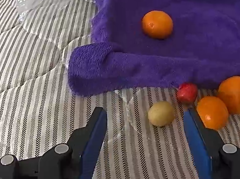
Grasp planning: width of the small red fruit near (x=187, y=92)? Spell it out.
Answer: Two centimetres.
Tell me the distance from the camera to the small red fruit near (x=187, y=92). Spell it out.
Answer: Nineteen centimetres.
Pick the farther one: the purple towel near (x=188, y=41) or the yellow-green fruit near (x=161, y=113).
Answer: The purple towel.
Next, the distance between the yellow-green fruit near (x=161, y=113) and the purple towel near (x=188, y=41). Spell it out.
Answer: Thirteen centimetres.
